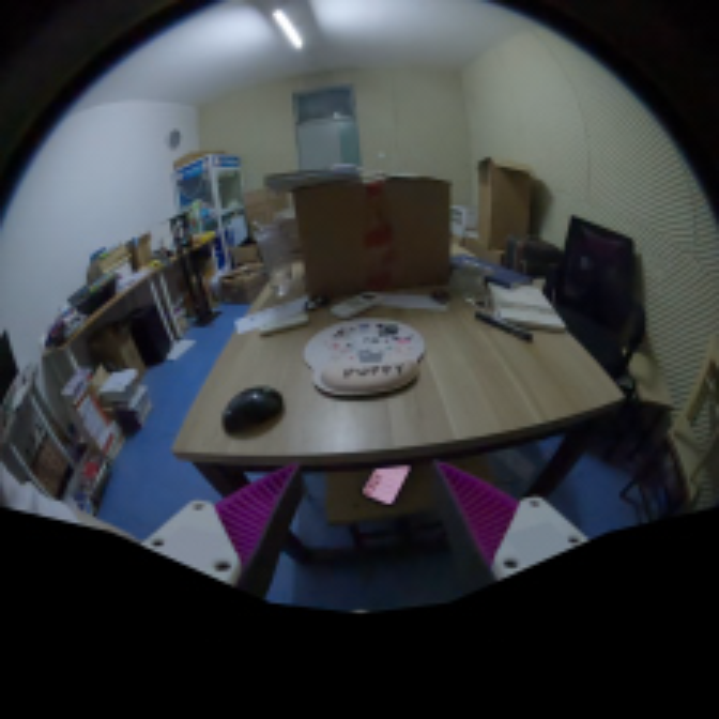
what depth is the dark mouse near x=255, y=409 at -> 39.6 cm
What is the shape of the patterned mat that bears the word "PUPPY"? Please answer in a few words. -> Rounded, with a wider base
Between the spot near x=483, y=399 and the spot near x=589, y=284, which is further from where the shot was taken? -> the spot near x=589, y=284
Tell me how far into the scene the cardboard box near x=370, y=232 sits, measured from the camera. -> 67.7 cm
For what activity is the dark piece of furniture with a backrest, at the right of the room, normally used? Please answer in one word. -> Sitting
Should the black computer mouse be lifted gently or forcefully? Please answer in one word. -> Gently
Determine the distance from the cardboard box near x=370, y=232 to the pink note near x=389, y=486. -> 62.1 cm
